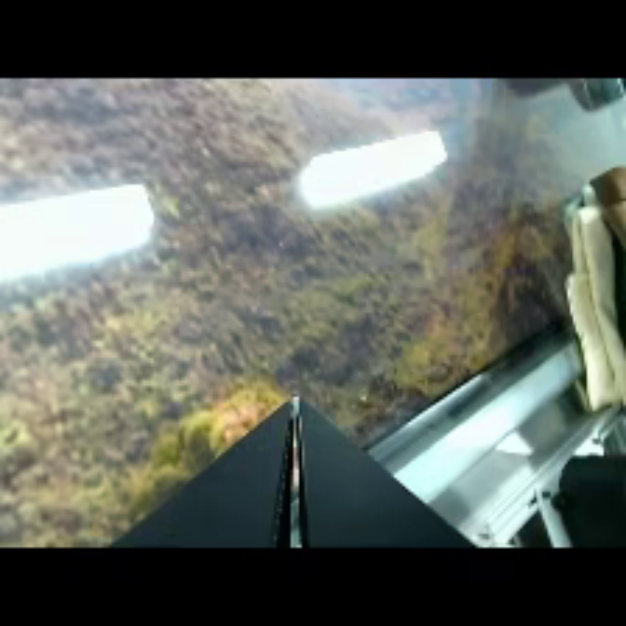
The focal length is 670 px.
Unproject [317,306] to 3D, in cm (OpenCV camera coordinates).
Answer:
(2.0, -1.4, 55.0)

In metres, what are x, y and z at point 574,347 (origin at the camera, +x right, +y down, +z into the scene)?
(0.337, 0.029, 0.802)

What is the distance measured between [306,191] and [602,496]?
1.378 ft

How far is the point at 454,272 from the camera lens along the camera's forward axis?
673mm

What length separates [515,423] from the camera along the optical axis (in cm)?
69.4

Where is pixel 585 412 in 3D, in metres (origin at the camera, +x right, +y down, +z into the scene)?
(0.348, 0.106, 0.797)

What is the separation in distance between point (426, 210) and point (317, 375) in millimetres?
225

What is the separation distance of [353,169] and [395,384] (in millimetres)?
196

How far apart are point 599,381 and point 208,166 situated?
1.869ft

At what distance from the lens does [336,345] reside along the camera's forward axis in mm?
558

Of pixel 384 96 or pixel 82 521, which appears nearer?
pixel 82 521

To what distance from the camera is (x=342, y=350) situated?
56.1cm

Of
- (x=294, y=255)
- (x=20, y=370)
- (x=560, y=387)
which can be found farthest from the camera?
(x=560, y=387)

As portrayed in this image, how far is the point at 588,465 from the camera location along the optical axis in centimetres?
69.5

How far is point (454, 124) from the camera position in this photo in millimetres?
714

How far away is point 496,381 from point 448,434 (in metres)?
0.101

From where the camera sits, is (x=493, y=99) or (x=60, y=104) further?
(x=493, y=99)

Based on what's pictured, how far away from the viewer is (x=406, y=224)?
63.7cm

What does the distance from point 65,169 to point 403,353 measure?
1.079ft

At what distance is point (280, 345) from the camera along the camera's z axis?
0.521 m

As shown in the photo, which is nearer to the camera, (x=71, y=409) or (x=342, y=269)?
(x=71, y=409)

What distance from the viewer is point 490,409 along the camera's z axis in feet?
2.210

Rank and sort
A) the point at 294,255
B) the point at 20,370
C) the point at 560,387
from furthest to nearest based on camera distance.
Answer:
the point at 560,387, the point at 294,255, the point at 20,370
